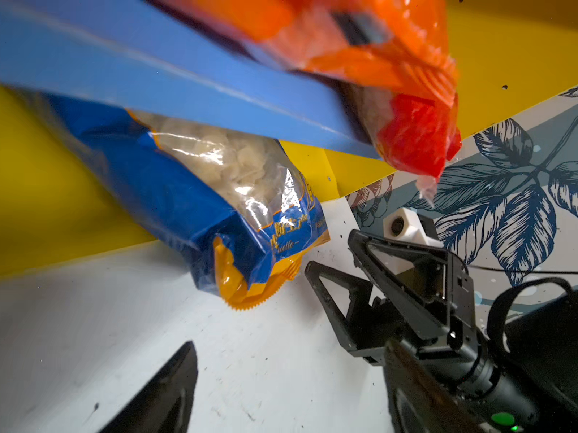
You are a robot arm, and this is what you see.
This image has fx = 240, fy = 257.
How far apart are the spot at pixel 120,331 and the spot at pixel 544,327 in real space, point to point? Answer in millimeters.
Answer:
Approximately 290 millimeters.
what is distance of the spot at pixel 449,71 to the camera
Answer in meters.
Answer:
Approximately 0.084 meters.
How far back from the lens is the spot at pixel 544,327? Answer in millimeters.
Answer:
Approximately 182 millimeters.
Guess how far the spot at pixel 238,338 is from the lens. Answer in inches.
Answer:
Approximately 7.9 inches.
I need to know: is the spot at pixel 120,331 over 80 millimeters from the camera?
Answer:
Yep.
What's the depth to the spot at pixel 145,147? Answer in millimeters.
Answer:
Approximately 110 millimeters.
